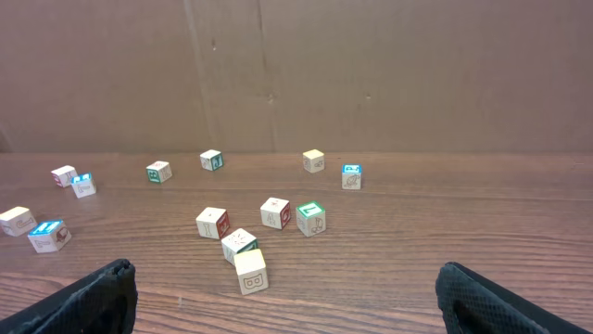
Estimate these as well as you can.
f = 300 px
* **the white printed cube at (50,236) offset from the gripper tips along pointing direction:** 243mm
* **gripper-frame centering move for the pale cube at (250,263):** left 46mm / down 152mm
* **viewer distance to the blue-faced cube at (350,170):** 482mm
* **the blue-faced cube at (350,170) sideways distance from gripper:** right 88mm
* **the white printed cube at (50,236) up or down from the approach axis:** down
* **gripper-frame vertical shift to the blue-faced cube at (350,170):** down 135mm
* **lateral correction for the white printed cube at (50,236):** left 321mm
